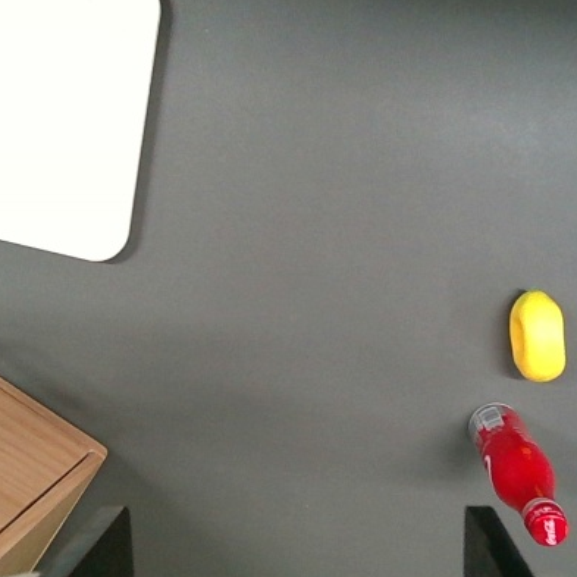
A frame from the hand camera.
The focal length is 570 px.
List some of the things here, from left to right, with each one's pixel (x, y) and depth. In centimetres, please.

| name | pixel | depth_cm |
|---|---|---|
| red soda bottle | [519, 472] | 45.3 |
| yellow soap bar | [536, 322] | 50.7 |

